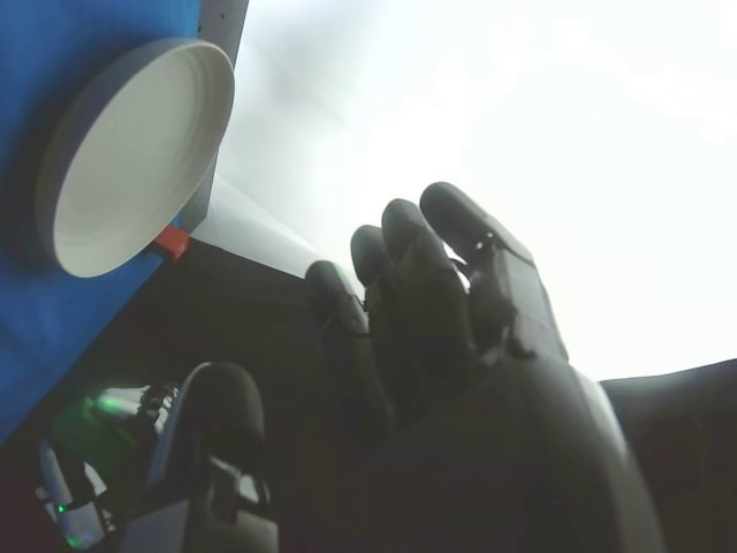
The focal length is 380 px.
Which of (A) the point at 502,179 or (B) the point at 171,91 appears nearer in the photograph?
(B) the point at 171,91

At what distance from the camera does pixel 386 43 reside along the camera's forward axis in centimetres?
35.5

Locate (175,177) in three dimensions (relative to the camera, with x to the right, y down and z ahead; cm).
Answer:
(-21.6, -11.5, 37.4)

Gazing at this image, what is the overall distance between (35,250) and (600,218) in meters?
0.56

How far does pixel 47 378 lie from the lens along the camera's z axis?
14.49 inches

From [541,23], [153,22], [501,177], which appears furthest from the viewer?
[501,177]

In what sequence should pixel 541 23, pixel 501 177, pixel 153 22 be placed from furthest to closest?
pixel 501 177 > pixel 541 23 > pixel 153 22

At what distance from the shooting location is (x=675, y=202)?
0.44 metres

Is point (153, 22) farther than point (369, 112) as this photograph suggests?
No

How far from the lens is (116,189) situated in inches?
12.12

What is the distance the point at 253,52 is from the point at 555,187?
0.36 m

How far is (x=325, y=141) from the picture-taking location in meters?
0.45

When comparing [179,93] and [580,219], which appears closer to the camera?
[179,93]

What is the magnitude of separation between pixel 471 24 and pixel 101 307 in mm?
461

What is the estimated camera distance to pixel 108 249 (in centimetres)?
32.1

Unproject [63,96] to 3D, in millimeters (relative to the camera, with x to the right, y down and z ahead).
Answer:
(-186, -112, 208)

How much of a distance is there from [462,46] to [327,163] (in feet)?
0.67

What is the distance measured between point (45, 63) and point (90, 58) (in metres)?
0.03

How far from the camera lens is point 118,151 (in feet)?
0.94

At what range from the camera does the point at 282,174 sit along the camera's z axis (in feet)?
1.65

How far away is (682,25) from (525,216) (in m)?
0.23

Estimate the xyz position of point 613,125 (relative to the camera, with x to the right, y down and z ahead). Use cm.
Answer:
(22.5, -17.4, 38.8)

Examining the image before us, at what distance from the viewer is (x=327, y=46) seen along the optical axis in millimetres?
364
